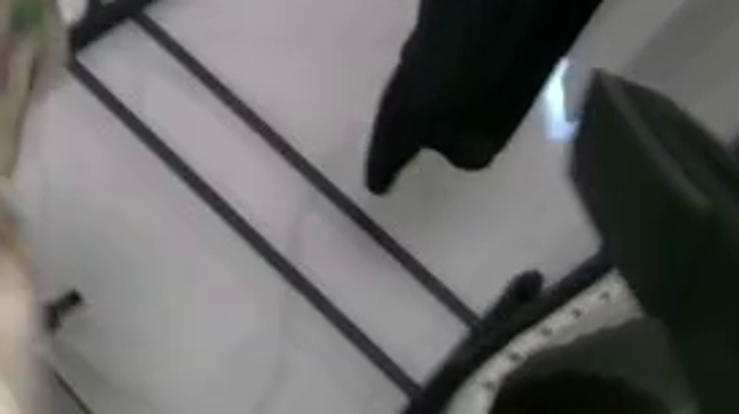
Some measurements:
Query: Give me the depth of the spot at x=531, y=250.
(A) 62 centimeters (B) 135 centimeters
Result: (B) 135 centimeters
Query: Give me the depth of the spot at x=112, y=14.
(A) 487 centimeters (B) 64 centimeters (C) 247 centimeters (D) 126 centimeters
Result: (D) 126 centimeters
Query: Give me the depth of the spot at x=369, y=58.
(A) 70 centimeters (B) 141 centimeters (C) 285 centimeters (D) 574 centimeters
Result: (B) 141 centimeters
